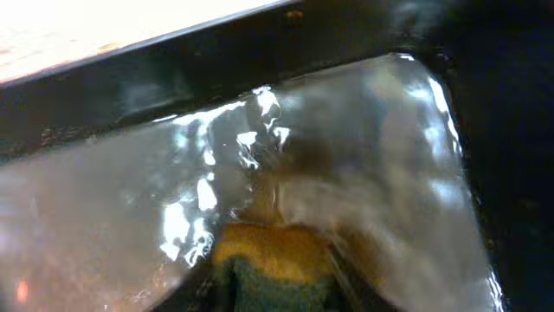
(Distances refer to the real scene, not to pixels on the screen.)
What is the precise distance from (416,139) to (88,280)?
125 mm

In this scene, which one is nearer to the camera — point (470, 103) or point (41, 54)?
point (470, 103)

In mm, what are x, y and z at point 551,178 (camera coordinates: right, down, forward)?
(66, 6, 66)

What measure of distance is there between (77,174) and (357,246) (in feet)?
0.33

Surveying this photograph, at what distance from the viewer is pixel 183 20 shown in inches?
3.98

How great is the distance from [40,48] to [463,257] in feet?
0.55

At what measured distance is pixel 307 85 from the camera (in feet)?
0.31

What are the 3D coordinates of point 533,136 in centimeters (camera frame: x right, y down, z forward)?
(6.3, -0.4, 6.8)

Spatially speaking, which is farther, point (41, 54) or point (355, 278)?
point (41, 54)

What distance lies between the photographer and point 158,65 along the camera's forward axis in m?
0.07

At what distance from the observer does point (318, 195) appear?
9.5cm

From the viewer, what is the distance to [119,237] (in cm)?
9.9

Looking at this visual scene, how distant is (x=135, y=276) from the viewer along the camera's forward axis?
9.9cm

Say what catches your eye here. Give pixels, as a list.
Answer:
- yellow-green sponge (277, 251)

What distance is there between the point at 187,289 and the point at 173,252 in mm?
39

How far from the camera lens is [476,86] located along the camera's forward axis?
0.258 feet

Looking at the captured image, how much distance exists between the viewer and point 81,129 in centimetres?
9.2
